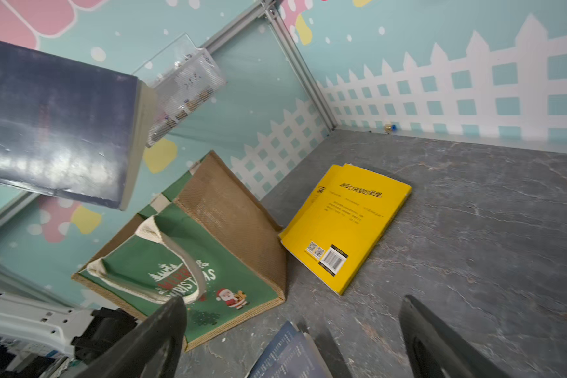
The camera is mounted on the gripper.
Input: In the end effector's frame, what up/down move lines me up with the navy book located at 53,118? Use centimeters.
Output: 4.8cm up
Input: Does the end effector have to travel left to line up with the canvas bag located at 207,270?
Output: yes
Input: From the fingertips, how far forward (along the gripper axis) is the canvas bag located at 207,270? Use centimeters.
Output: 20.3cm
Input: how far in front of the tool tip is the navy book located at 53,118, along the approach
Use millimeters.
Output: 164mm
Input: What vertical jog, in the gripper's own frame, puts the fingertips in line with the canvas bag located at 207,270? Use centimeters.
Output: 18.5cm down
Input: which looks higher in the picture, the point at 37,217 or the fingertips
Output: the point at 37,217
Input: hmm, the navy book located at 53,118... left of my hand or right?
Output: left
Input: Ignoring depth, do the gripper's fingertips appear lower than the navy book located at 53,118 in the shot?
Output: yes
